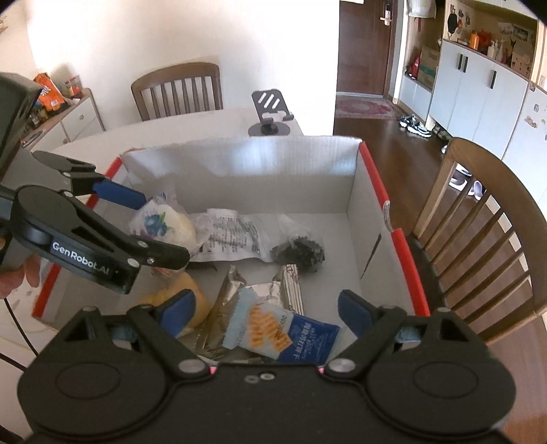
Input: Let me check the distance from pixel (411, 61) to pixel (270, 47). (Unit: cm) A rough figure will do. Return JSON.
Output: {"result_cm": 206}
Input: Nearer to camera: pixel (342, 28), or pixel (169, 172)? Return JSON.
Output: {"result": "pixel (169, 172)"}
Input: From where this photo was taken, how far away is pixel (288, 70)? (Unit: cm) A rough figure will do. Return JSON.
Output: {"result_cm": 104}
Input: Which sits further from the lens, pixel (219, 176) or pixel (270, 47)? Return JSON.
Output: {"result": "pixel (270, 47)"}
